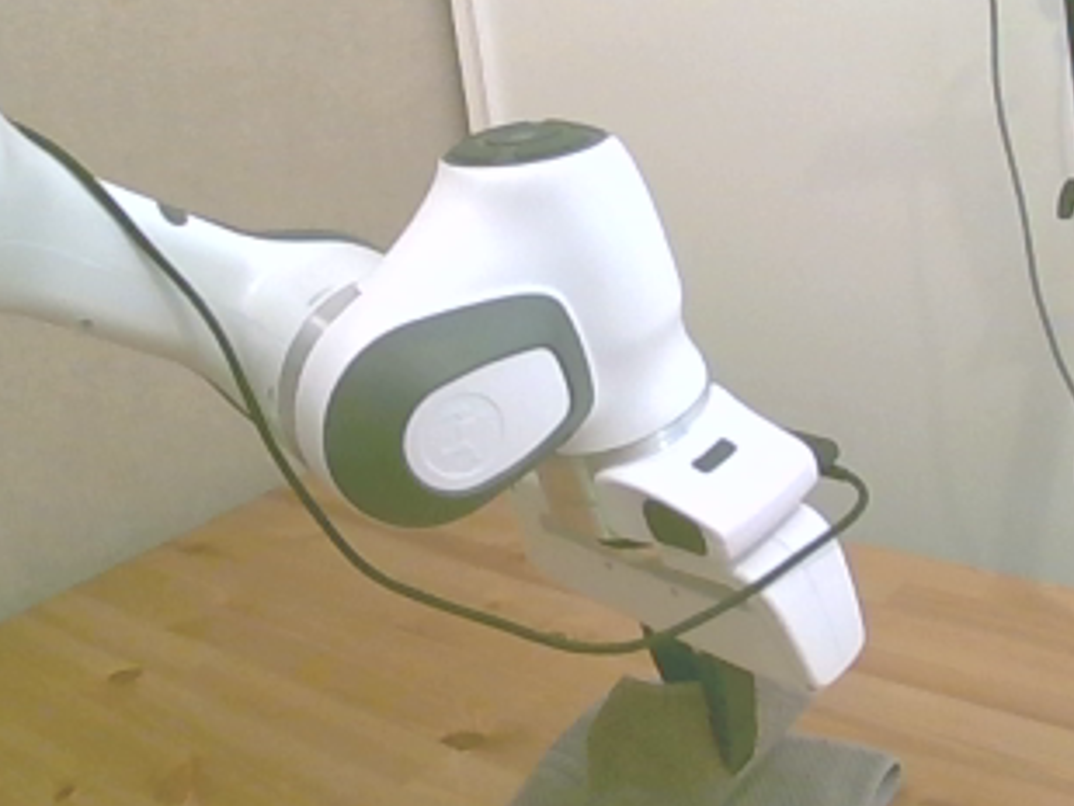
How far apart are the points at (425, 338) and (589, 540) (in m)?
0.20
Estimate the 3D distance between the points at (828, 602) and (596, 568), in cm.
13.7
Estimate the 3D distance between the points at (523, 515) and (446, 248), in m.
0.21
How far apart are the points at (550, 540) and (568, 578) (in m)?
0.02
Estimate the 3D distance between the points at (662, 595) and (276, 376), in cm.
20.9
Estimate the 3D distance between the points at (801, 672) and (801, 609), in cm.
3.7
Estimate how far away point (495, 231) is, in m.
0.53
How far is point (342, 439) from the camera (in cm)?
50.9
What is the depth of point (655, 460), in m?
0.58
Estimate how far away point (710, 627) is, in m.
0.62
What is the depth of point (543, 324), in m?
0.53
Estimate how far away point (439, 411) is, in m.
0.51
